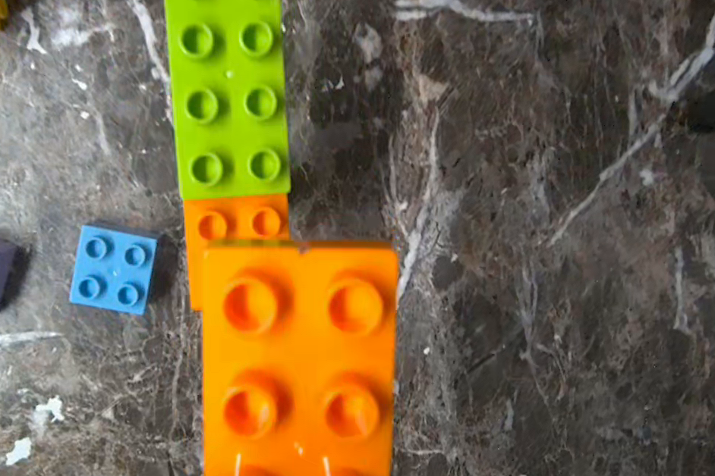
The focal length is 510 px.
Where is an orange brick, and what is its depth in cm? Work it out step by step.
Pixel: (301, 302)
Endpoints: (204, 434), (391, 440)
Apparent span = sqrt((391 - 204)**2 + (440 - 434)**2) = 187 px
Physical span ~ 3.1 cm
Distance from the camera = focal length * physical span / apparent span = 510 * 3.1 / 187 = 8.5 cm
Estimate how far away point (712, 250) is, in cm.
27.7
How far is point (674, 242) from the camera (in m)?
0.27
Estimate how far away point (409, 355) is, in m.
0.26
